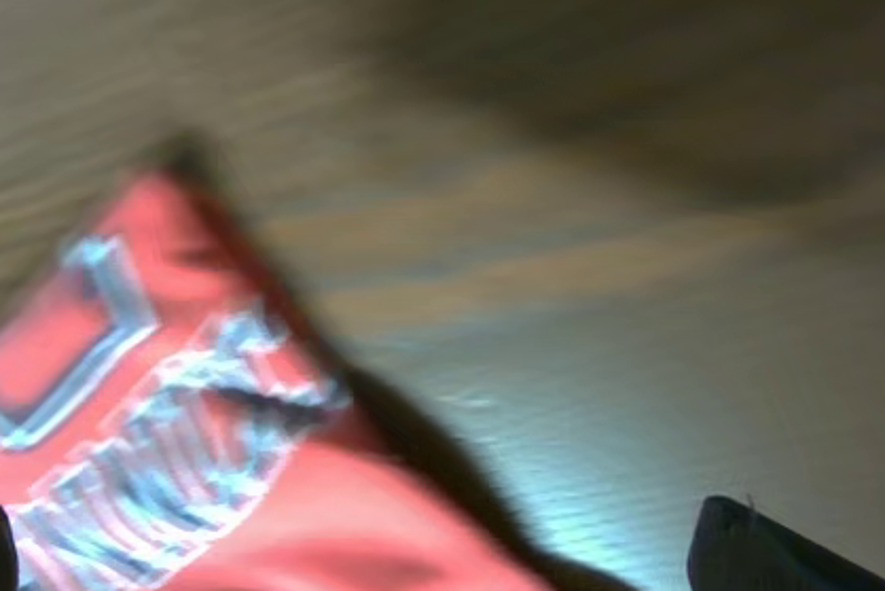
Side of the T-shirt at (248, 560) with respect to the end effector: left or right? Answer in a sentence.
For alignment with the T-shirt, the direction of travel is left.
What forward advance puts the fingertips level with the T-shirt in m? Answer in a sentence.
The along-axis distance from the fingertips to the T-shirt works out to 0.079 m.
